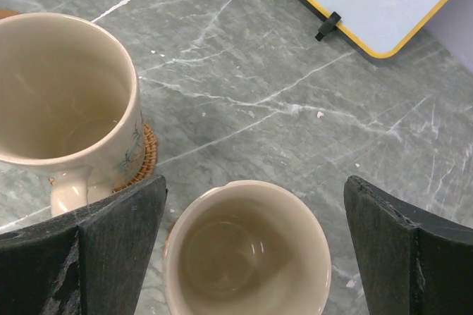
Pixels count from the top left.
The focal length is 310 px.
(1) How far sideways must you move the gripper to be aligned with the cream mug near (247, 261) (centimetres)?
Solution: left 1.3 centimetres
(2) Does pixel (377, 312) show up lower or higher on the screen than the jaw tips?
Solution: lower
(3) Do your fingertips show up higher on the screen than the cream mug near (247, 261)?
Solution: yes
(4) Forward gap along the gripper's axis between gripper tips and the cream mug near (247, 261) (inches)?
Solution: 0.8 inches
